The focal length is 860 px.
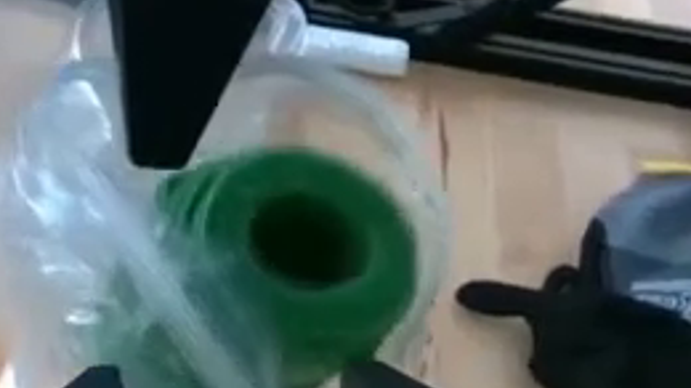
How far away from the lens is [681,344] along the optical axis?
48.7cm

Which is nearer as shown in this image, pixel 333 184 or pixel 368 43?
pixel 333 184

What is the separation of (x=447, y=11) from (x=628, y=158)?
0.557ft

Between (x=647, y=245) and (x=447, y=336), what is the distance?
5.02 inches

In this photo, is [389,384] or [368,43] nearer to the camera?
[389,384]

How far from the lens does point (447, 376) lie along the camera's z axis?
1.645ft

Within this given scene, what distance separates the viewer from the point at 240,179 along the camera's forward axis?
158 millimetres

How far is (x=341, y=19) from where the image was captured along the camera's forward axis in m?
0.70

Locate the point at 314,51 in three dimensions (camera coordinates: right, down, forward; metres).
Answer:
(-0.026, -0.107, 0.671)

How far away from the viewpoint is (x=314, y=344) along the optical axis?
0.14 meters

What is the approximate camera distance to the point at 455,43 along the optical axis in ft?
2.30

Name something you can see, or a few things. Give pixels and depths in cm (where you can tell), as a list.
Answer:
- roll [301, 259]: 16.1 cm
- clear plastic bag [219, 298]

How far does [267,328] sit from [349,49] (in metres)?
0.55

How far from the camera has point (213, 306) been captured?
0.14m

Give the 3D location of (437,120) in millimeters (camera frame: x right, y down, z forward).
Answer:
(62, -52, 659)

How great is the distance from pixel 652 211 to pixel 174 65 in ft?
1.46

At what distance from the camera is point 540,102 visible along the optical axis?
0.70 m
